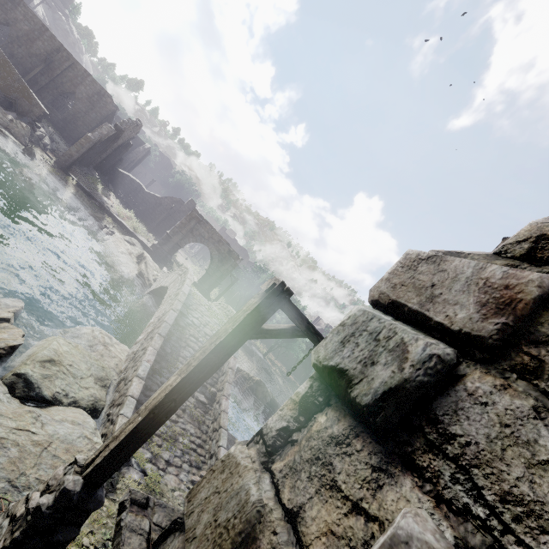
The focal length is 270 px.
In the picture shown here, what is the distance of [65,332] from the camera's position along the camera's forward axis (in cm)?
1027

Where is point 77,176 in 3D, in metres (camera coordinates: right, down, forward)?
(-18.27, -9.11, 25.47)

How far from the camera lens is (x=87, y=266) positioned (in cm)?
1811

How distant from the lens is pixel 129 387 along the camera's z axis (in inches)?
328

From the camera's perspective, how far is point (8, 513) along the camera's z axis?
11.6 ft

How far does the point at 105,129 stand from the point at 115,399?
2606cm

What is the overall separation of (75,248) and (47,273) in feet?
17.5

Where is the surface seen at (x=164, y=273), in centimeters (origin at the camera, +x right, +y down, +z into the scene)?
(-884, -10, 2202)

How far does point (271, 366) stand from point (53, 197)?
29.9 metres

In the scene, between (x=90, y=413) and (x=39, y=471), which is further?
(x=90, y=413)

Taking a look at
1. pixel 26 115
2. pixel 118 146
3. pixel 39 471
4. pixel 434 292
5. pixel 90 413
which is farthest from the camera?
pixel 118 146

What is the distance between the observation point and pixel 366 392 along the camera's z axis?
4.85 feet

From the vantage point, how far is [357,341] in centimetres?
175

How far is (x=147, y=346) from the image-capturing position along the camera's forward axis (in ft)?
33.4

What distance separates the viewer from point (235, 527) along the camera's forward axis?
146cm

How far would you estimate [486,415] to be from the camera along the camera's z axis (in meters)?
1.15

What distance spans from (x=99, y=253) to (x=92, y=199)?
797 cm

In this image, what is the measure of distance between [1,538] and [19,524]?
0.24 metres

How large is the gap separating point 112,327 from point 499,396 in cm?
1699

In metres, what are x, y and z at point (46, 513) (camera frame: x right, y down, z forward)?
(-2.65, 2.78, 3.20)

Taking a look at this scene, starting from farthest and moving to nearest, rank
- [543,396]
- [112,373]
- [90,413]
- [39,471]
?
[112,373]
[90,413]
[39,471]
[543,396]

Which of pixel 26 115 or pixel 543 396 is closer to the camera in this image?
pixel 543 396
